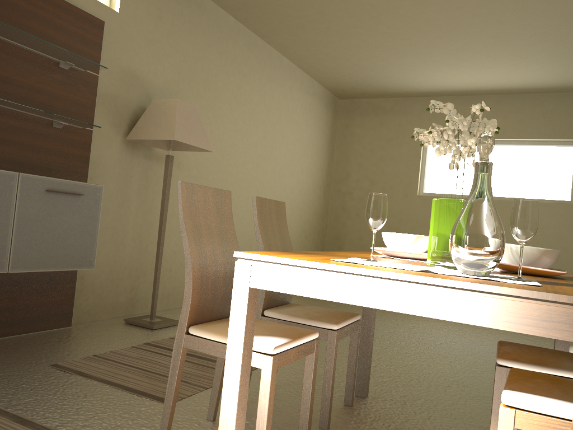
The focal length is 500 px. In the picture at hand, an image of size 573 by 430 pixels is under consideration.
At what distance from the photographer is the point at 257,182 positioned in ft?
19.3

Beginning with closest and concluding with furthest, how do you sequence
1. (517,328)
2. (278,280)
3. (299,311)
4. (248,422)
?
(517,328), (278,280), (248,422), (299,311)

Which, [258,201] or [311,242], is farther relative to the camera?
[311,242]

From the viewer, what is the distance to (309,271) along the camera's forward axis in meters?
1.43

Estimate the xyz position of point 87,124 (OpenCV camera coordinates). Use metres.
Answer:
(-1.32, -0.60, 3.29)

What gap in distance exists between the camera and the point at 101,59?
371cm

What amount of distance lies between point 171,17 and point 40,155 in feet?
5.99

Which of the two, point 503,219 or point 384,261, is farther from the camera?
point 503,219

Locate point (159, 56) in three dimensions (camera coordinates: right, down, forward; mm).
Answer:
(-1090, -1359, 4251)

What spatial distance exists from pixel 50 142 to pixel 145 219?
3.66ft

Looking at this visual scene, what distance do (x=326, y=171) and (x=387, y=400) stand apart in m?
5.28

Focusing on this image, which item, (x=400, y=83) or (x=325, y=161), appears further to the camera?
(x=325, y=161)

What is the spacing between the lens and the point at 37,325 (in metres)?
3.36

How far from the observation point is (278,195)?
637 centimetres

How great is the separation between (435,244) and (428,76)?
5.18m

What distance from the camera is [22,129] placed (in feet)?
10.3

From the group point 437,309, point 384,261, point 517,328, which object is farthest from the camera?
point 384,261

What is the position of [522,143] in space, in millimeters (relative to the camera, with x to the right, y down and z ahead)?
(3236, -976, 6792)

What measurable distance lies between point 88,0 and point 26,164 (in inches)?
50.8

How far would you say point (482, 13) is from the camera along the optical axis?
179 inches

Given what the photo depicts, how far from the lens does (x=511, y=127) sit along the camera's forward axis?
6.79m

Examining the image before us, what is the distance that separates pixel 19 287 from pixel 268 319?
6.08 ft

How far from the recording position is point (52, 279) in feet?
11.3
